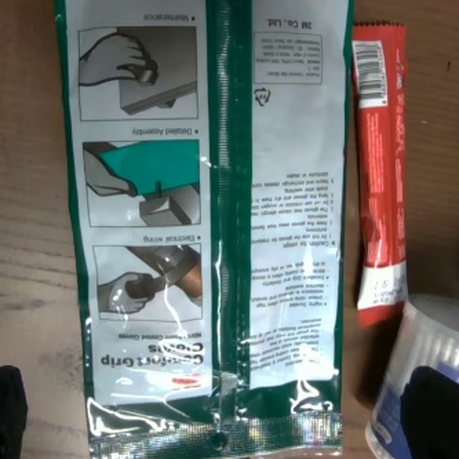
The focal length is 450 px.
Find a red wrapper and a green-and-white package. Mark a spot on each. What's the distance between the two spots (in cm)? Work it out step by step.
Red wrapper: at (379, 39), depth ≈ 22.0 cm
Green-and-white package: at (207, 64), depth ≈ 19.4 cm
Gap across the image ≈ 8.8 cm
Depth gap = 22.0 - 19.4 = 2.6 cm
Total distance = √(gap across the image² + depth gap²) = √(8.8² + 2.6²) = 9.2 cm
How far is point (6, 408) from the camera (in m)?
0.087
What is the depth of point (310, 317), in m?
0.237
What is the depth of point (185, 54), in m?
0.192
